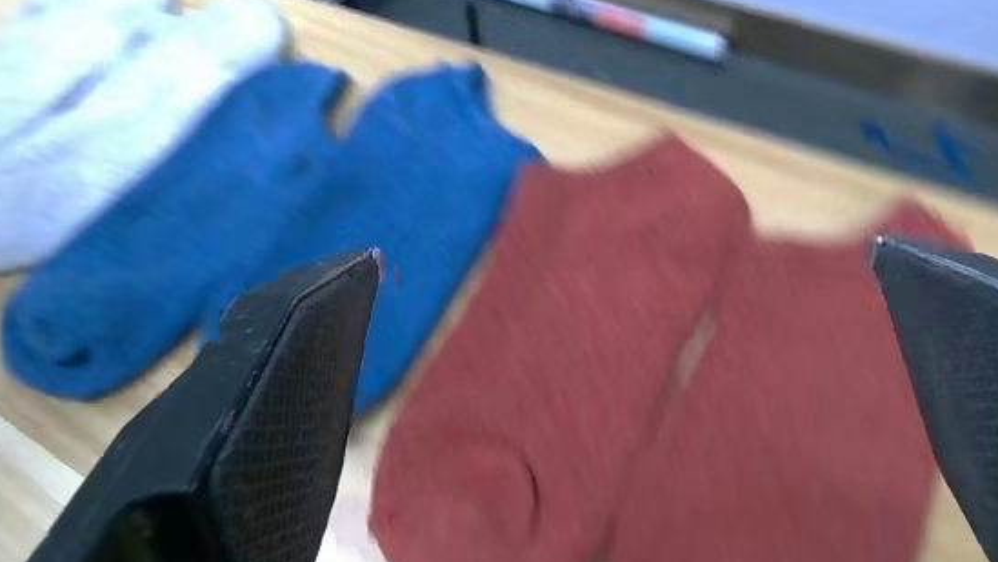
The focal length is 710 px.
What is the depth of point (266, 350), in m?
0.070
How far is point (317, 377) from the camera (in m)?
0.080
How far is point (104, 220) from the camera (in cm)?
31.1
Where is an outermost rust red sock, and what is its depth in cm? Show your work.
Location: (518, 431)
Edges: (457, 329), (657, 420)
Apparent size = √((657 − 457)² + (420 − 329)²) = 220 px
Actual size ≈ 7.9 cm
Depth = focal length × actual size ÷ apparent size = 710 × 7.9 ÷ 220 = 25.5 cm
